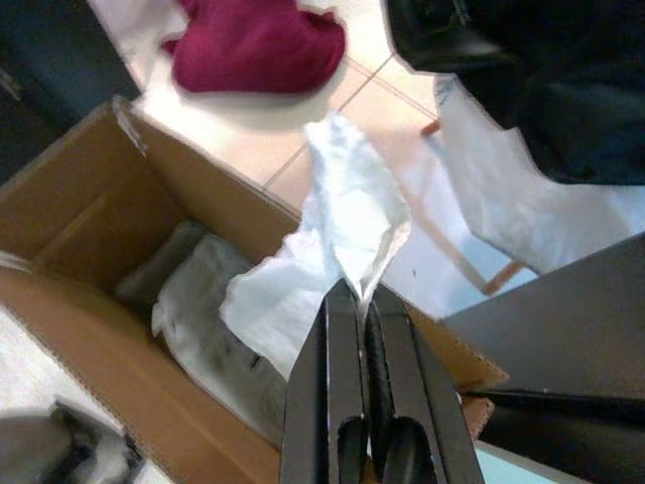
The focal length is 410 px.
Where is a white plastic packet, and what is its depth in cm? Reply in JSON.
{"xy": [355, 226], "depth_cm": 10.4}
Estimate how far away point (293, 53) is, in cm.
81.9
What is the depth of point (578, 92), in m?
0.322
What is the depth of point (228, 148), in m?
0.858
